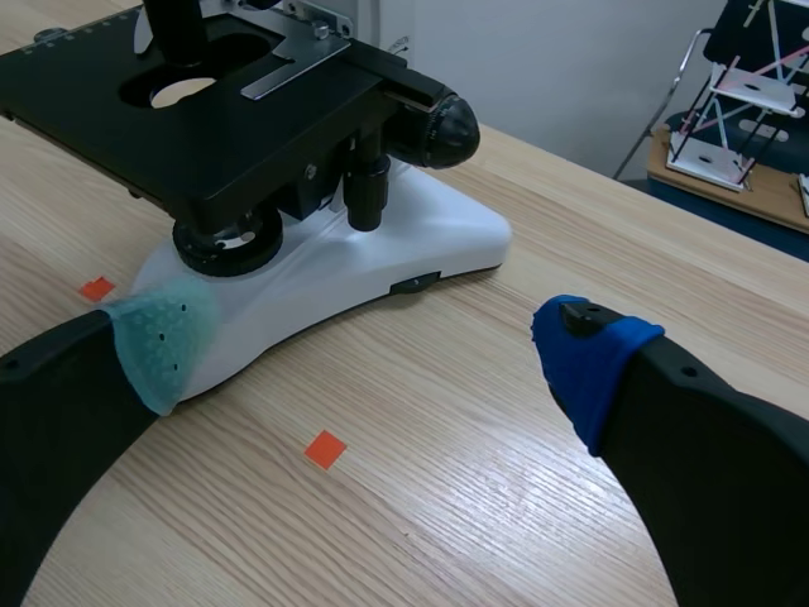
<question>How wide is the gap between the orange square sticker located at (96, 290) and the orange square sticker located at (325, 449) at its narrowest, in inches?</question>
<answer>approx. 7.8 inches</answer>
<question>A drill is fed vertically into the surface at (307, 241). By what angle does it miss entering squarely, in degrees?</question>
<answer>approx. 26°</answer>
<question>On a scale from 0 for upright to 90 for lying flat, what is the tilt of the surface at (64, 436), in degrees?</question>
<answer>approx. 11°</answer>
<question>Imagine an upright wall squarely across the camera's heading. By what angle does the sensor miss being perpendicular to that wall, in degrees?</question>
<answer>approx. 38°</answer>
